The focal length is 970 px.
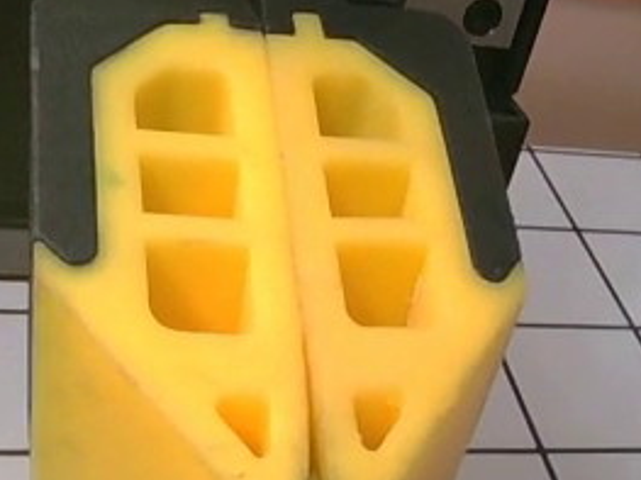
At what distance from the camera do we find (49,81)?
10.1 centimetres

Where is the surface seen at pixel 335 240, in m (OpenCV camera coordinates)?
(0.001, 0.000, 0.097)

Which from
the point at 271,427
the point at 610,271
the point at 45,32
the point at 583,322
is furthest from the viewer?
the point at 610,271

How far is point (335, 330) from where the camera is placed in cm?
9.1

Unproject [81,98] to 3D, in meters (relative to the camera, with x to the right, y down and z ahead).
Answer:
(-0.025, -0.014, 0.100)

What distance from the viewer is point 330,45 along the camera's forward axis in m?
0.11

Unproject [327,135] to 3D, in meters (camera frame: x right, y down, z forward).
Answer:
(0.001, -0.012, 0.115)

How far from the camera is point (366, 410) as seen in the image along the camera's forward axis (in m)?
0.09

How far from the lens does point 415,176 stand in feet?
0.35

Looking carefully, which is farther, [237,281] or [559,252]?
[559,252]

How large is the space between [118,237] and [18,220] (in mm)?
65

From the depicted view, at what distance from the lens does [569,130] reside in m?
0.84

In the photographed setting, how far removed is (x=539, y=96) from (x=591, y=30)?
62 mm

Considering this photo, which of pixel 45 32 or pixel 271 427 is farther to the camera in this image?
pixel 45 32

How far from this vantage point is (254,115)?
10.4 cm

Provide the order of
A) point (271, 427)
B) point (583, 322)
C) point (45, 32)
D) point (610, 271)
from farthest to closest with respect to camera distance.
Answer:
point (610, 271) → point (583, 322) → point (45, 32) → point (271, 427)

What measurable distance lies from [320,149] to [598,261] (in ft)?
1.97

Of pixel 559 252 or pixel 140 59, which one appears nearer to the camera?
pixel 140 59

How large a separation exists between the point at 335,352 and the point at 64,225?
0.092ft

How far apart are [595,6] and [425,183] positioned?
72.7 cm

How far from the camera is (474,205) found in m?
0.10

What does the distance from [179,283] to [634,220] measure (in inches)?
26.61

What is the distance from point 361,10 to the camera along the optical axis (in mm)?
120
